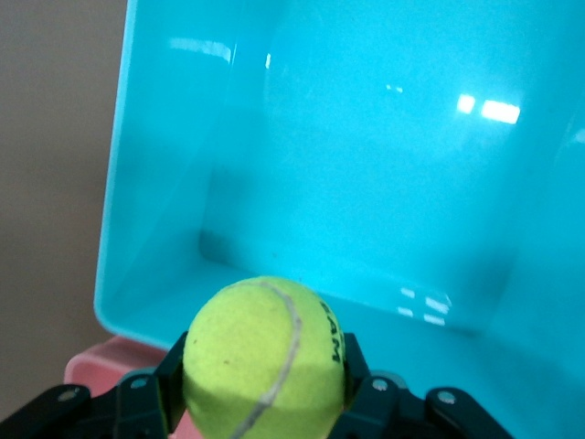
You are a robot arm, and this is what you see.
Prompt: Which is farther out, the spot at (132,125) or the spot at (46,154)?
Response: the spot at (46,154)

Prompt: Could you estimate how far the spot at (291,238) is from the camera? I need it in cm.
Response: 26.7 centimeters

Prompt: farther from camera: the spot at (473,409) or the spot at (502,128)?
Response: the spot at (502,128)

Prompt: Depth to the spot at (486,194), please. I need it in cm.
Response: 24.1 centimeters

